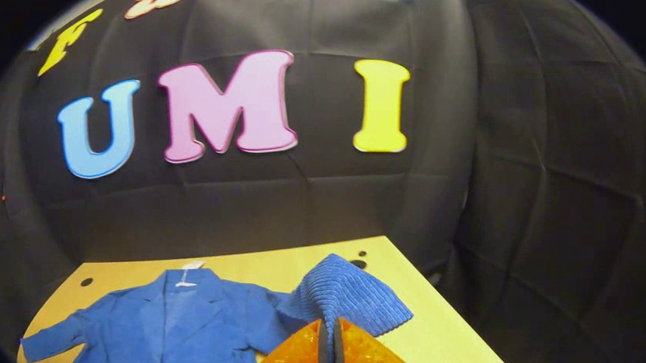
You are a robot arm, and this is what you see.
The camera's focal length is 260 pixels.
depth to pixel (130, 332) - 0.302 m
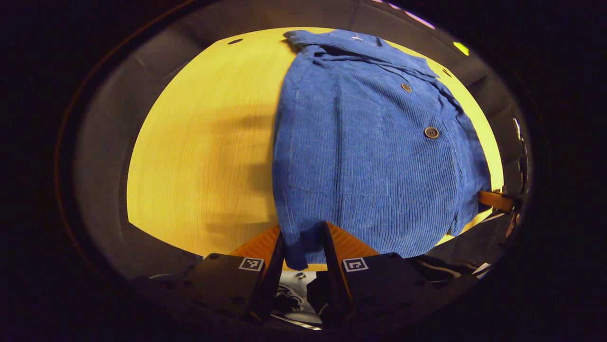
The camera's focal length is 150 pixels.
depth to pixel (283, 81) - 0.189 m
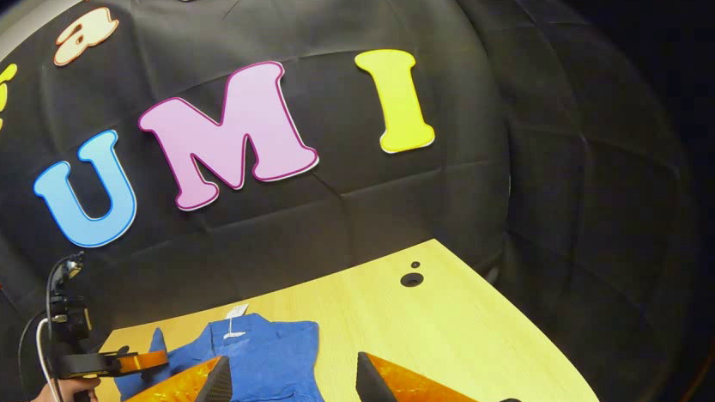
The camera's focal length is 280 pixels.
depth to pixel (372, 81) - 0.602 m
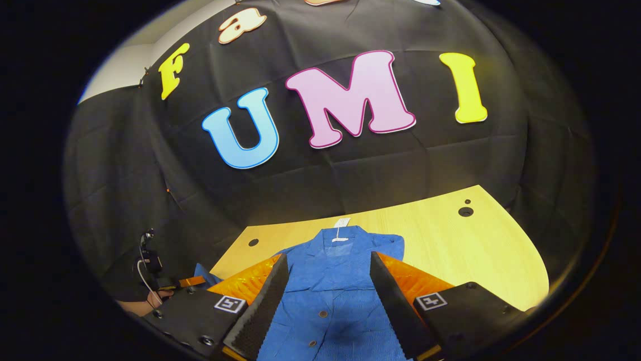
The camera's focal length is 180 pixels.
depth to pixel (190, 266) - 0.668 m
